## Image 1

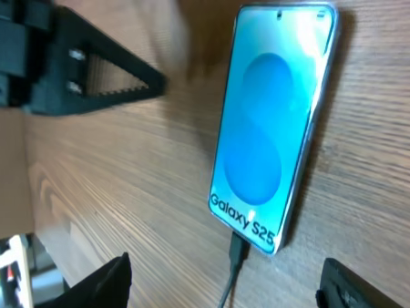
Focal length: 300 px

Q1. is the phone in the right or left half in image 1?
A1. right

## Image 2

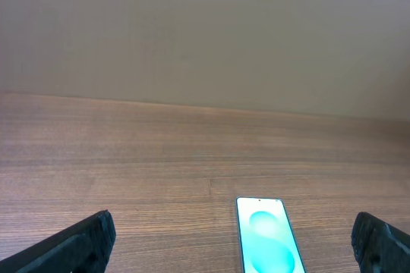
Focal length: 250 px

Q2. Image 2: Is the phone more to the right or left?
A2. right

